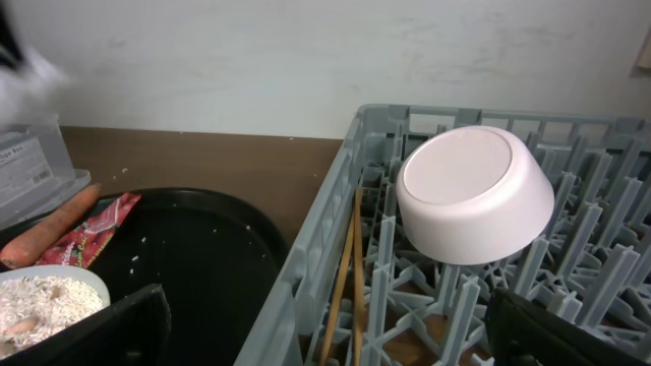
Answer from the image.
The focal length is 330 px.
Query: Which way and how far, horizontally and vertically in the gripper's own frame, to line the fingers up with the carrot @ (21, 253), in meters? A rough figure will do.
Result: Go 0.31 m to the left and 0.13 m down.
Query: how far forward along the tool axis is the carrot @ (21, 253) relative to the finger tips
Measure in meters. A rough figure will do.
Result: That'd be 0.20 m.
